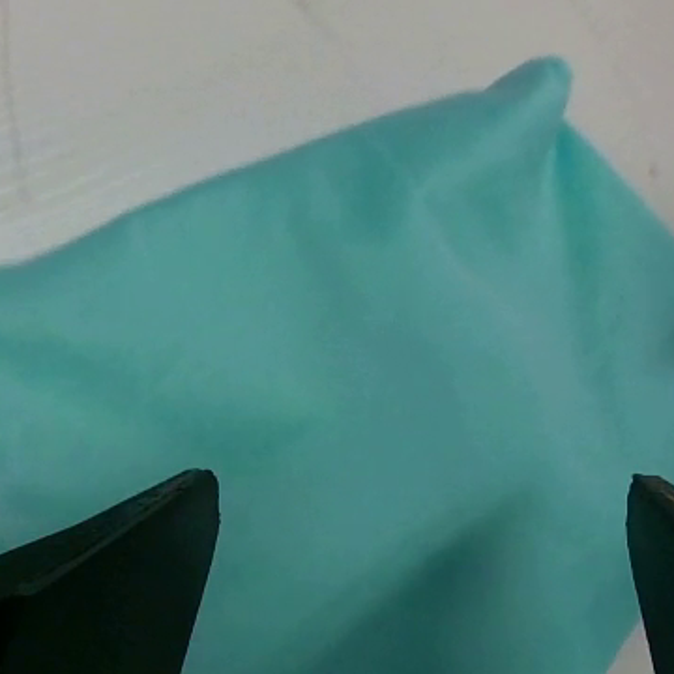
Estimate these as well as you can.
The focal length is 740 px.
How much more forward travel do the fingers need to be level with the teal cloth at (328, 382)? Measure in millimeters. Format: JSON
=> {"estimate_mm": 70}
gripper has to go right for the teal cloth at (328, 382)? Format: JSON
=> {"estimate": false}
